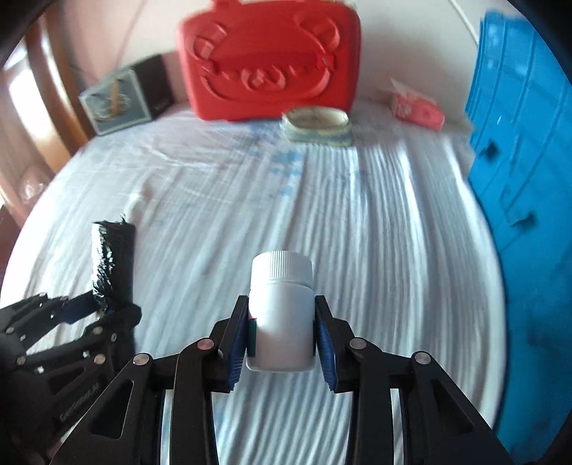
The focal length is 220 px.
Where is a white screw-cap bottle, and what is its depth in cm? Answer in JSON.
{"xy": [281, 286], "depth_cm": 10.0}
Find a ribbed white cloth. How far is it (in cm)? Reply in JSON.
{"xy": [358, 215], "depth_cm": 22.7}
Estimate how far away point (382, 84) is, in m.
0.38
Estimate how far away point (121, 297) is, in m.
0.12
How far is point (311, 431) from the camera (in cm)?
12.3
